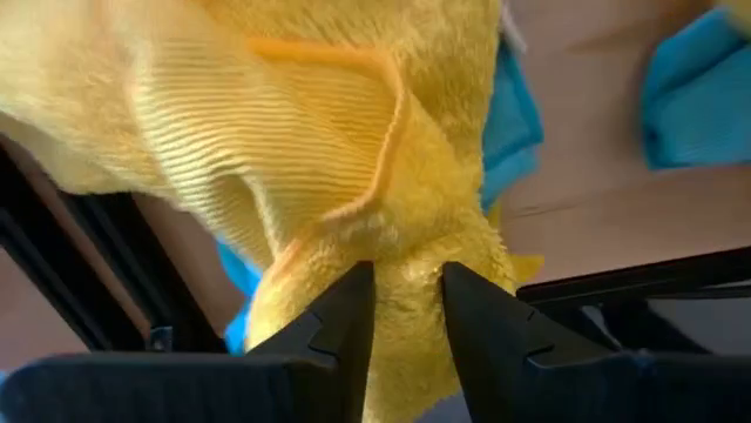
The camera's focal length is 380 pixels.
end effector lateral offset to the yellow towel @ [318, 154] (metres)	0.026 left
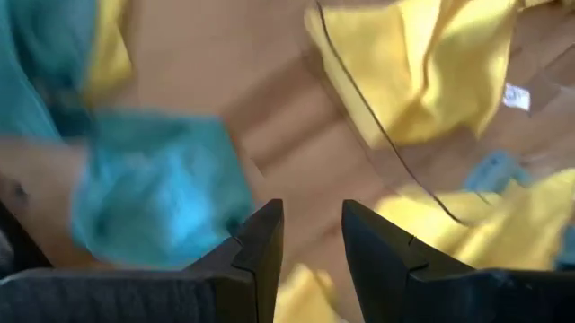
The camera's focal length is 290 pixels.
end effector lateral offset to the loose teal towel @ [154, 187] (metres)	0.141 left
